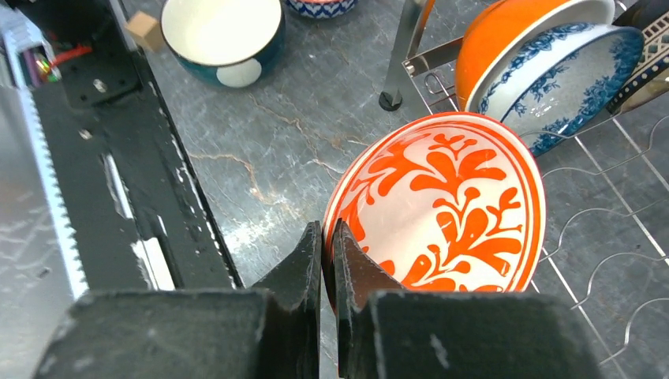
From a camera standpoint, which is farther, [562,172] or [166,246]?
[562,172]

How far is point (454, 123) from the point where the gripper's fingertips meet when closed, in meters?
0.072

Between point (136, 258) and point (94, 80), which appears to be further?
point (94, 80)

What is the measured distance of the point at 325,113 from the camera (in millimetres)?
347

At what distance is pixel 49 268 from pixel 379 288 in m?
0.344

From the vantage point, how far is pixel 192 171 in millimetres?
331

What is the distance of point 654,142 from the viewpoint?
338 mm

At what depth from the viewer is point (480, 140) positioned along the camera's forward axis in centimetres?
15.9

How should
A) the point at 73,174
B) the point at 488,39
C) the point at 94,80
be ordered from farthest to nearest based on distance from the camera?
the point at 94,80 → the point at 73,174 → the point at 488,39

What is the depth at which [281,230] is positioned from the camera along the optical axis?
311mm

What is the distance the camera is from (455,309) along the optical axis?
0.033 meters

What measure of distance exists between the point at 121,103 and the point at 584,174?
0.468 m

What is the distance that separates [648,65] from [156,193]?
409 mm

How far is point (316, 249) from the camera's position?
0.357 feet

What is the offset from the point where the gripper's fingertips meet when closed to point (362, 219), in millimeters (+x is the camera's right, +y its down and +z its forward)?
(17, -2, 28)

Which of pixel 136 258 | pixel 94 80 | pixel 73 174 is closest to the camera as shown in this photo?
pixel 136 258

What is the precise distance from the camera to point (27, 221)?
0.310 metres

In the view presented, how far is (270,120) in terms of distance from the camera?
0.345m

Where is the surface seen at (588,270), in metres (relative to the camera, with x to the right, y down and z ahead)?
(0.226, 0.071, 0.300)

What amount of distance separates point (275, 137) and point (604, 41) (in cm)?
27.2

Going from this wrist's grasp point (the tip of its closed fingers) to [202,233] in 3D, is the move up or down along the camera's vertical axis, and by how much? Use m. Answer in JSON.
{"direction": "down", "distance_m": 0.022}

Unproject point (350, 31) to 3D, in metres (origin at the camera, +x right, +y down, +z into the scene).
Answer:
(0.020, -0.177, 0.379)

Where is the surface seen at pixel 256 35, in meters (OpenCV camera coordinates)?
(-0.069, -0.139, 0.305)

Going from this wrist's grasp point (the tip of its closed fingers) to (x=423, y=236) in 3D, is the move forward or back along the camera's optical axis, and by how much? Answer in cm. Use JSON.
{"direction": "forward", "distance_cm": 4.4}

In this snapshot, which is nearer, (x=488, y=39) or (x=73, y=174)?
(x=488, y=39)

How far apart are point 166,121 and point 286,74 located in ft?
0.435

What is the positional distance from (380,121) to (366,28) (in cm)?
11.9
